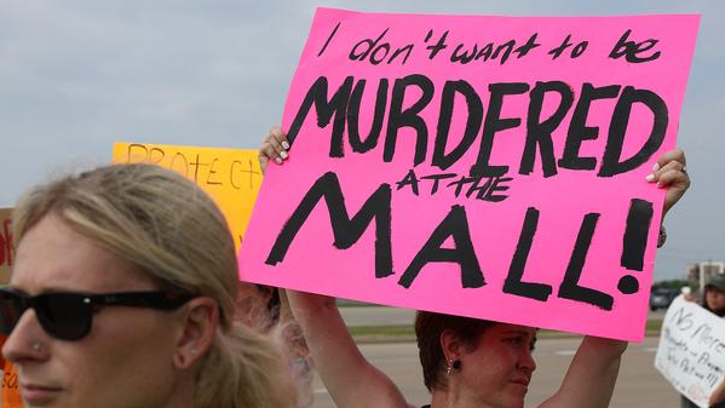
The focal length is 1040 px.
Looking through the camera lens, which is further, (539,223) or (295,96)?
(295,96)

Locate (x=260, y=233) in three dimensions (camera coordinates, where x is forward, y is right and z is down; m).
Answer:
(2.56, -0.25, 0.07)

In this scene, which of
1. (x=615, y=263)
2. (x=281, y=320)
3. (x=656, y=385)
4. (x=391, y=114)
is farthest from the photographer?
(x=656, y=385)

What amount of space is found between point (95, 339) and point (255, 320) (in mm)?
1312

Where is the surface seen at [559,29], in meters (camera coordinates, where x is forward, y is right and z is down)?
(2.44, 0.46, -0.41)

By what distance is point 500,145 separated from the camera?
2.38m

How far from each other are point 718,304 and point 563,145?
5167 mm

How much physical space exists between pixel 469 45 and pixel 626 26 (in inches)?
14.9

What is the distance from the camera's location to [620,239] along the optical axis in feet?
7.04

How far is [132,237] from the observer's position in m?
1.52

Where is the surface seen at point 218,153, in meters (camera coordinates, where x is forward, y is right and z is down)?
(3.91, -0.54, -0.19)

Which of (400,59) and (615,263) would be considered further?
(400,59)

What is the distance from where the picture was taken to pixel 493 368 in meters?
2.50

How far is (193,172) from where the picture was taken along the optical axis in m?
3.91

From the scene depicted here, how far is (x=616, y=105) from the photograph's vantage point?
228 centimetres

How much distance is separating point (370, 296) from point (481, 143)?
432 mm

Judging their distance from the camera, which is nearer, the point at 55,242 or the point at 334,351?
the point at 55,242

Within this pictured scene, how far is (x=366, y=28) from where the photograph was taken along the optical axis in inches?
107

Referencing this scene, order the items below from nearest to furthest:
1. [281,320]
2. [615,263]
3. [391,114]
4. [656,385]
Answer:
[615,263] → [391,114] → [281,320] → [656,385]

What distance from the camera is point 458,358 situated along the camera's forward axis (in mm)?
2549

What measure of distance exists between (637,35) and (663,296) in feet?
161

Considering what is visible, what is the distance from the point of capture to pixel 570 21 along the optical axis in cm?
245

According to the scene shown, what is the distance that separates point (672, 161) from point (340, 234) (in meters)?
0.78
